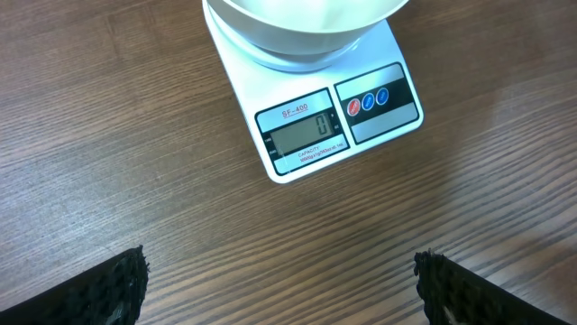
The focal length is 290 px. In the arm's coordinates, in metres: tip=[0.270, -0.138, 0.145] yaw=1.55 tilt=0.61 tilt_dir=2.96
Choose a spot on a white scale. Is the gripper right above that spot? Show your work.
White scale: at (325, 113)
Going straight down, the gripper lands at: (266, 228)
Offset right in the picture ~ 0.047 m
Offset up in the picture ~ 0.096 m
Picture right, in the arm's axes = (cos(yaw), sin(yaw)) = (cos(1.55), sin(1.55)) = (0.021, 1.000)
Picture up, in the arm's axes = (-sin(yaw), cos(yaw)) = (-1.000, 0.021)
Move = offset right * picture right + offset up * picture up = 0.047 * (0.021, 1.000) + 0.096 * (-1.000, 0.021) = (-0.095, 0.049) m
Target = tip + move = (0.270, -0.138) + (-0.095, 0.049) = (0.175, -0.089) m
Length of the move = sqrt((-0.095)**2 + 0.049**2) = 0.107 m
Lined up (within 0.02 m)? 0.107 >= 0.02, so no
